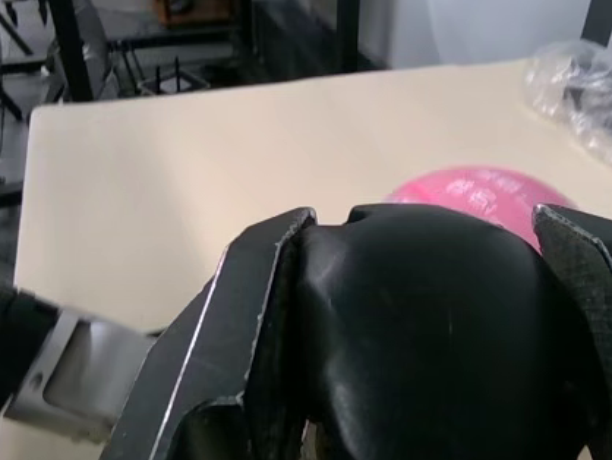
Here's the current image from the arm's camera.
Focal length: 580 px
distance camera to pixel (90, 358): 12 inches.
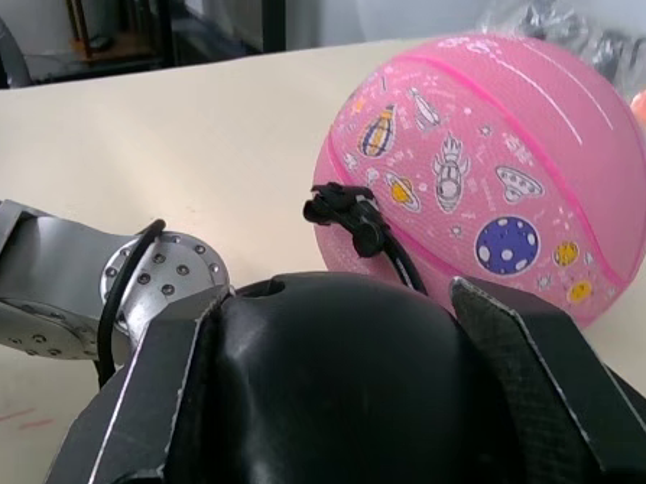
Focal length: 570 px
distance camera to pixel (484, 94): 10 inches.
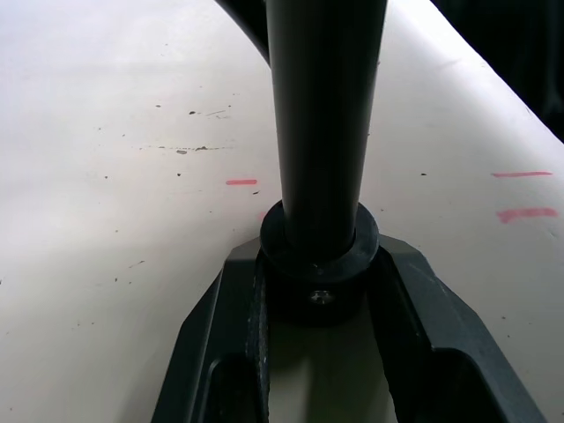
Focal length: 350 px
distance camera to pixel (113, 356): 3 inches.
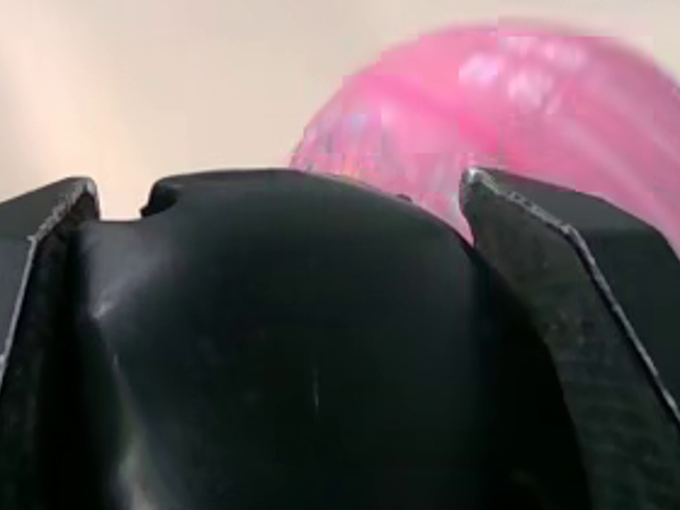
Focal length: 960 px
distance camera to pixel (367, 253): 3 inches.
